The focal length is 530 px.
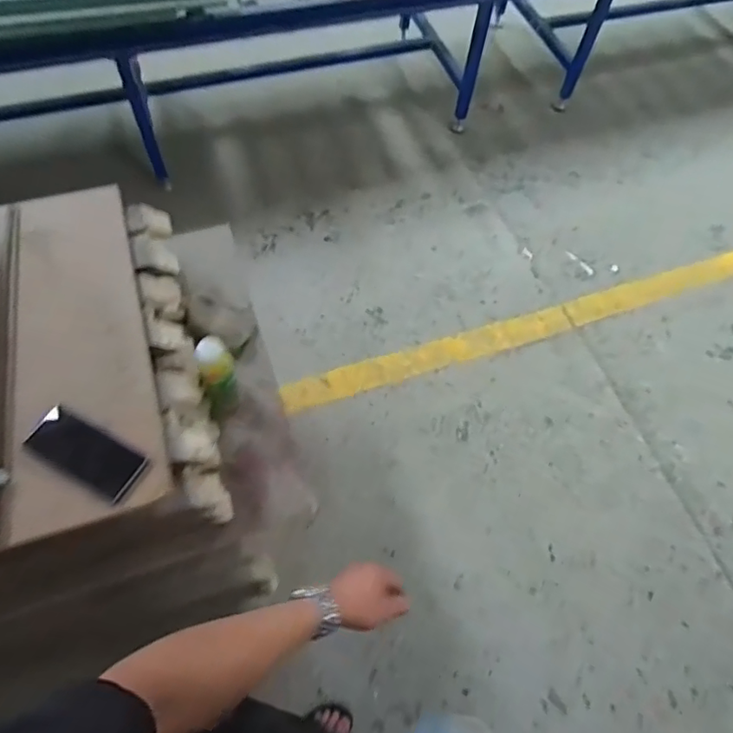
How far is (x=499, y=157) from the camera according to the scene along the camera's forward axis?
2326mm

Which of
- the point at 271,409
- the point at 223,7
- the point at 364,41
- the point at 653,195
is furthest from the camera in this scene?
the point at 364,41

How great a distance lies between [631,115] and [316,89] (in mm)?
1453

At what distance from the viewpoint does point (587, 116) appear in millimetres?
2437

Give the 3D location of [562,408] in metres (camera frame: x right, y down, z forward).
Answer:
(0.636, 0.136, 1.728)

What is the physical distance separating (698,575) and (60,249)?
5.690ft

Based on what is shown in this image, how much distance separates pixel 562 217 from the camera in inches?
86.13

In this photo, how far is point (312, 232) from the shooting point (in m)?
2.04

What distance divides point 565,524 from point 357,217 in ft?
4.36

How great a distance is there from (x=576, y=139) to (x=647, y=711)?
2.16 metres

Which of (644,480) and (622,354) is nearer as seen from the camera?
(644,480)

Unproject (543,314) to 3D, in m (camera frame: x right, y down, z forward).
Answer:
(0.633, -0.184, 1.905)

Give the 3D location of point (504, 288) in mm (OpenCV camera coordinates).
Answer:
(504, -283, 1944)

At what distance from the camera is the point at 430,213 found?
2.08 m

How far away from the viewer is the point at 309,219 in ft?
6.83

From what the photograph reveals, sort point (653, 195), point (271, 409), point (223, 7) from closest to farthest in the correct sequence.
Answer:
point (271, 409) → point (223, 7) → point (653, 195)

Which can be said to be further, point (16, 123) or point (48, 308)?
point (16, 123)

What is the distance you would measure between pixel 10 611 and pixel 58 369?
0.41 metres

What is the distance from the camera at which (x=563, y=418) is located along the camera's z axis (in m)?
1.71

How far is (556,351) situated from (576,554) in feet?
2.19

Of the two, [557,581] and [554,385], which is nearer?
[557,581]

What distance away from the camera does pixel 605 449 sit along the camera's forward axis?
1662 mm

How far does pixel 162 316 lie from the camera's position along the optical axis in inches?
39.18
